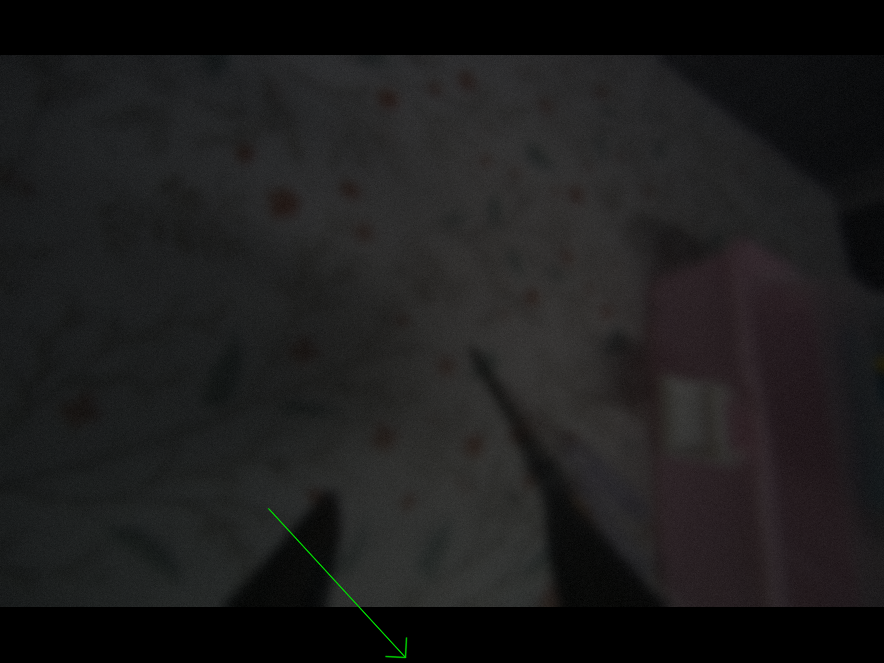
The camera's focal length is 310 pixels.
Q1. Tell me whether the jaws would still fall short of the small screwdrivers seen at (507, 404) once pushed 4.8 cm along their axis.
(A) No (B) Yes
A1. B

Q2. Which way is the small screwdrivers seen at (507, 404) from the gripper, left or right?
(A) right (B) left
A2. A

